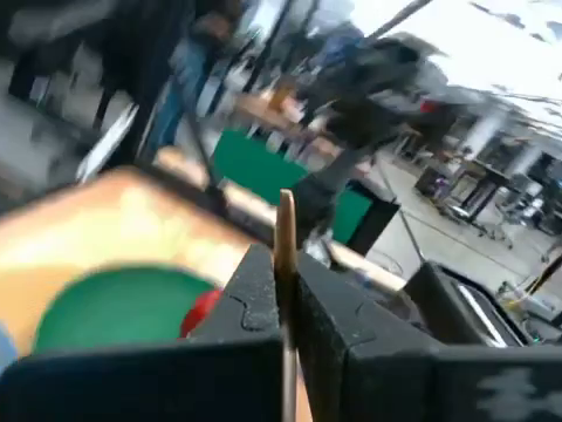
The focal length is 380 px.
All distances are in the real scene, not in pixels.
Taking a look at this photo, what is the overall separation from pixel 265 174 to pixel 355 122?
1.303m

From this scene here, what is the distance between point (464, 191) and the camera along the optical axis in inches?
180.59

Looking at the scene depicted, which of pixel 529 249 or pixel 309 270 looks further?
pixel 529 249

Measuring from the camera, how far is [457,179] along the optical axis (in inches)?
181.27

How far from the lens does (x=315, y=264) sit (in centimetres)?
9.7

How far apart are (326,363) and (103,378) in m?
0.046

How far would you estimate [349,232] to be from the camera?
195.4 cm

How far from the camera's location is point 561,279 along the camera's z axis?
3656 mm

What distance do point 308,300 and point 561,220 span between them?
16.871 feet

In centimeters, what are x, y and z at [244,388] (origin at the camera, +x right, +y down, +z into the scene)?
(-0.4, 1.7, 3.7)

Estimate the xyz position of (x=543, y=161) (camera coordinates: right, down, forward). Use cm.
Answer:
(277.9, -52.9, 428.6)

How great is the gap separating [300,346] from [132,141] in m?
0.690

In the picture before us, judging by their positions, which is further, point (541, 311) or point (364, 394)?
point (541, 311)

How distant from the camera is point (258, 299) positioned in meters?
0.075

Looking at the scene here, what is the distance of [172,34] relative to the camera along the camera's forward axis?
650 millimetres

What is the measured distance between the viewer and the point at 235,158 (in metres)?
1.836

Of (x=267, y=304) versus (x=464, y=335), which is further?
(x=464, y=335)

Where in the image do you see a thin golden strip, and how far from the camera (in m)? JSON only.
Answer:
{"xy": [285, 270], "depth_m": 0.093}
